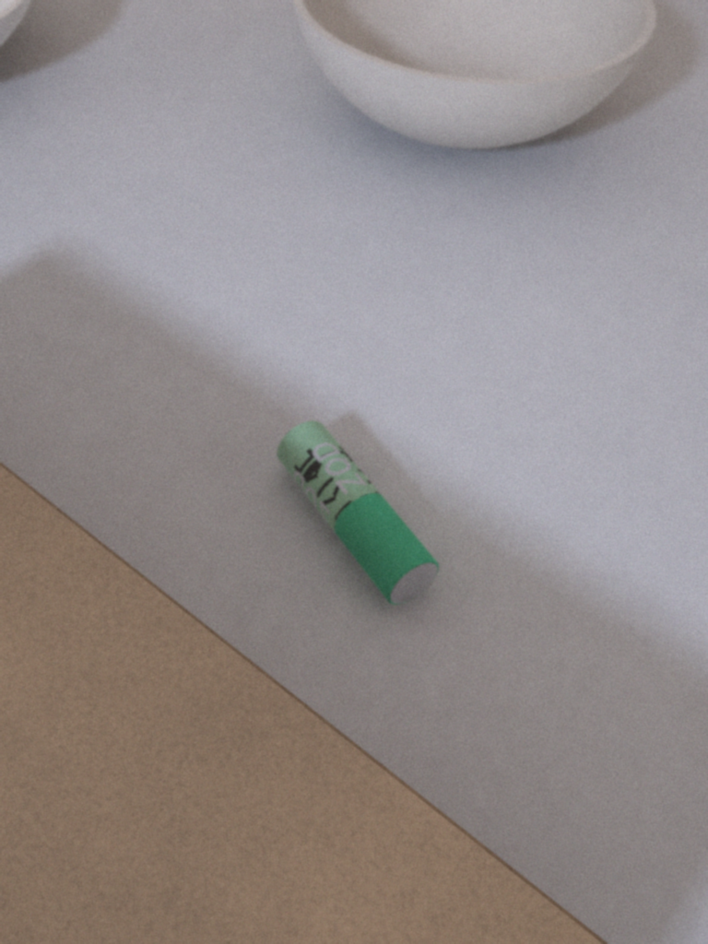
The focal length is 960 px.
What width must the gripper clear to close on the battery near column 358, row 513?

1.4cm

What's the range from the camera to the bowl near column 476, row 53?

38.4cm

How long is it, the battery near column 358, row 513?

5.1cm

